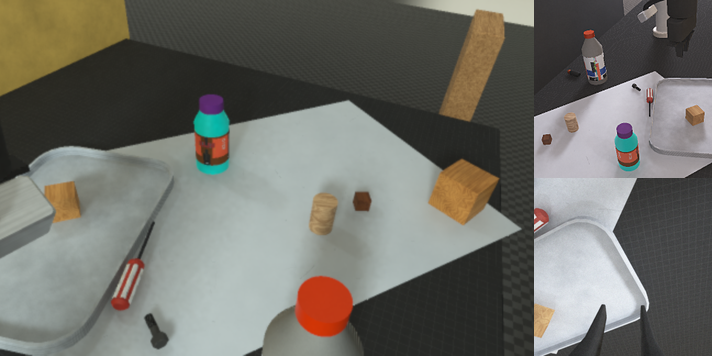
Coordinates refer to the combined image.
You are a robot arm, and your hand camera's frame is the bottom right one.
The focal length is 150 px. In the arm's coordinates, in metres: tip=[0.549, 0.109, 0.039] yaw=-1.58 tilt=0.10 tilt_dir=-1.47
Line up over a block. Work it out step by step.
Block: pixel (537, 320)
Where the gripper would land: (620, 257)
Offset right in the picture ≈ -0.121 m
Offset up in the picture ≈ -0.083 m
Picture right, in the arm's axes = (cos(yaw), sin(yaw)) = (cos(-1.58), sin(-1.58)) = (-0.009, -1.000)
Picture up, in the arm's axes = (-sin(yaw), cos(yaw)) = (1.000, -0.009)
Move = offset right · picture right + offset up · picture up = -0.121 · (-0.009, -1.000) + (-0.083) · (1.000, -0.009) = (-0.082, 0.122) m
New position = tip + move = (0.549, 0.109) + (-0.082, 0.122) = (0.467, 0.231) m
Distance to move = √((-0.082)² + 0.122²) = 0.147 m
Lined up before moving (within 0.02 m)? 0.147 ≥ 0.02, so no
